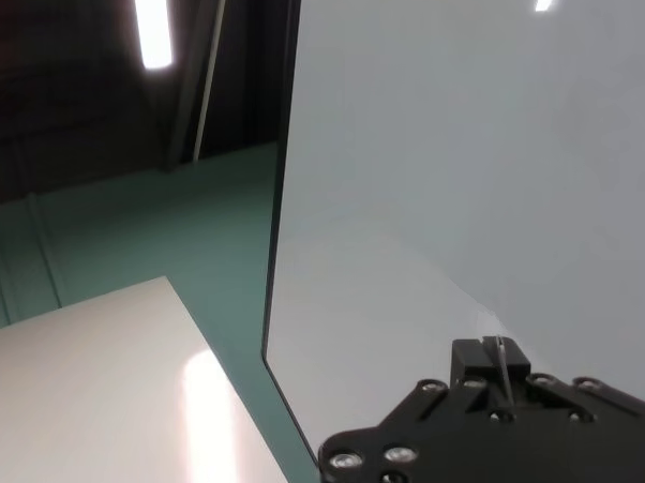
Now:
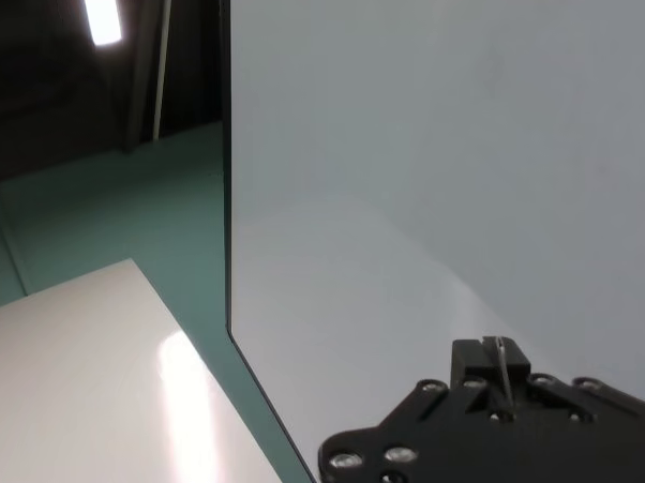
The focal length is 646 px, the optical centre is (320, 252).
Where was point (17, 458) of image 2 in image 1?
[41, 469]
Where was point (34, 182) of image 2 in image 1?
[75, 196]
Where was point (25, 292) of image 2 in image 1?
[59, 304]
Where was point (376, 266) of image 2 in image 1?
[428, 303]
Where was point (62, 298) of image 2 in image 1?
[95, 311]
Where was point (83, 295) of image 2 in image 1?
[115, 309]
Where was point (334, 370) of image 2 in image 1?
[374, 404]
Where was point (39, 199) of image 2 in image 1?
[78, 213]
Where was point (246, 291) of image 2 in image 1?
[285, 318]
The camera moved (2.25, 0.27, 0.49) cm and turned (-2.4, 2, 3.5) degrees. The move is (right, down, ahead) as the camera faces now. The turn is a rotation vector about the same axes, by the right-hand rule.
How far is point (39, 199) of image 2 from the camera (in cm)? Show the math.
Match in image 1: (78, 213)
Lens distortion: small
Corrected for the turn = (78, 213) rotated by (2.4, -2, -3.5) degrees = (48, 201)
Disparity in x = 48 - 39 = 9 px, too small to triangulate
Depth: about 182.1 cm
